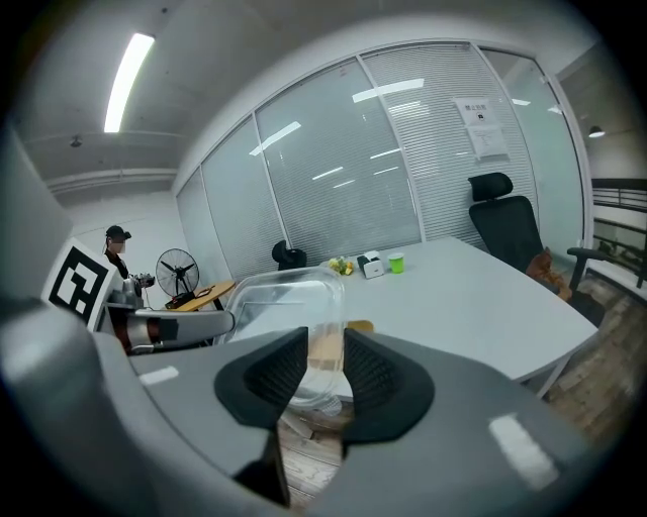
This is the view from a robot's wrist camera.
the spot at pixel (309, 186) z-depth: 1140 millimetres.
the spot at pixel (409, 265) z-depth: 675 millimetres.
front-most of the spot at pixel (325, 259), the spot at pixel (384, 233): The spot at pixel (384, 233).
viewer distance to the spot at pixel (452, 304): 330 millimetres.
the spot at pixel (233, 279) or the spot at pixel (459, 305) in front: The spot at pixel (459, 305).
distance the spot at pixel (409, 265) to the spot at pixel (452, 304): 362 millimetres.
